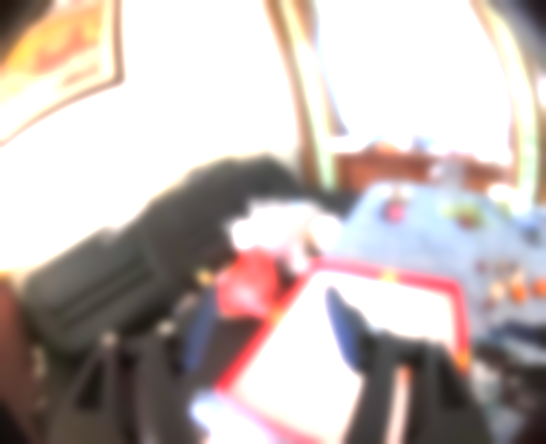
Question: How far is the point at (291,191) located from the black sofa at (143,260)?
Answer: 990mm.

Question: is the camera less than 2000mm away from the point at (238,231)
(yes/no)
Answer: Yes.

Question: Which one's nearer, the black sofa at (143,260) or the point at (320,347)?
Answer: The point at (320,347).

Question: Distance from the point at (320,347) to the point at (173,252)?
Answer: 831mm.

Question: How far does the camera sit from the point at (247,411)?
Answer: 164mm.

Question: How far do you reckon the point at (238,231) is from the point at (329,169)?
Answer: 953mm.

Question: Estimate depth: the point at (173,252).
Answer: 890mm.

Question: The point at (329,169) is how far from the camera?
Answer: 1554mm.

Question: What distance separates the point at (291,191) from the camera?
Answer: 1386mm.

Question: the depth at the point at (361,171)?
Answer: 1211mm.

